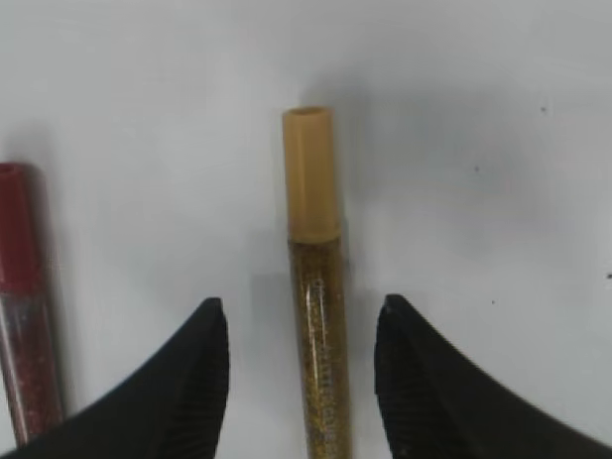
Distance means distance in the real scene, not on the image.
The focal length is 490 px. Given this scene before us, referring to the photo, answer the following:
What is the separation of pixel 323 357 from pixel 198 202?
5.5cm

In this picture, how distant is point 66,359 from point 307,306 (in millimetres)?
83

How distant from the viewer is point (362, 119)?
0.123 metres

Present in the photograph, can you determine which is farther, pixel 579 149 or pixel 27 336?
pixel 27 336

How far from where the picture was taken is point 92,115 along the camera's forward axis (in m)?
0.126

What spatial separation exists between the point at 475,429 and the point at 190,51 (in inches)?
3.96

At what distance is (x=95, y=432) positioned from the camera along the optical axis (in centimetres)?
6.8

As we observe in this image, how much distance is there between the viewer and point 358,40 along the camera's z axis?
0.377 ft

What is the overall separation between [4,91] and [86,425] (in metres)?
0.096

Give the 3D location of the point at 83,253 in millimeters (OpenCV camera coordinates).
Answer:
(-64, 7, 142)

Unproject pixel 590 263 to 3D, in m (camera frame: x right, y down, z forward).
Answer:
(0.078, 0.009, 0.136)

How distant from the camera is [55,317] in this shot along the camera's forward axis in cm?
15.1

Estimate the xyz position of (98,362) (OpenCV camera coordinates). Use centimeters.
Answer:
(-6.6, 4.2, 15.8)

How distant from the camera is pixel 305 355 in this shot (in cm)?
13.9

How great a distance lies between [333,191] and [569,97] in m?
0.061

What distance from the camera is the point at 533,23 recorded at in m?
0.112

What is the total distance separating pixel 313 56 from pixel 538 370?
11.4cm

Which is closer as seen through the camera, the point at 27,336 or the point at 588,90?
the point at 588,90

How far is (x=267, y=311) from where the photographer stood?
14.7cm

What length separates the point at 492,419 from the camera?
0.231ft

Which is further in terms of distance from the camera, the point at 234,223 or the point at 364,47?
the point at 234,223
